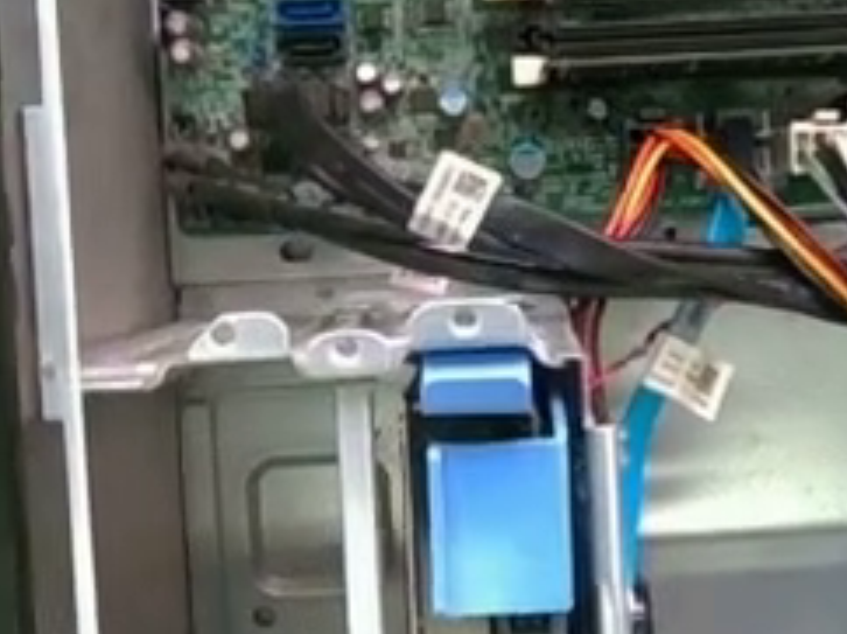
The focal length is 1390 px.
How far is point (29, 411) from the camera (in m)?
0.192
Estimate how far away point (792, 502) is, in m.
0.365
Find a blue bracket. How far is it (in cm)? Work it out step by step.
Pixel: (498, 478)
Edges: (489, 350), (506, 616)
Apparent size = √((506 - 489)² + (616 - 350)²) = 267 px
Real size ≈ 4.0 cm
Distance = focal length · real size / apparent size = 1390 · 4.0 / 267 = 20.8 cm
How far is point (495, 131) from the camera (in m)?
0.343
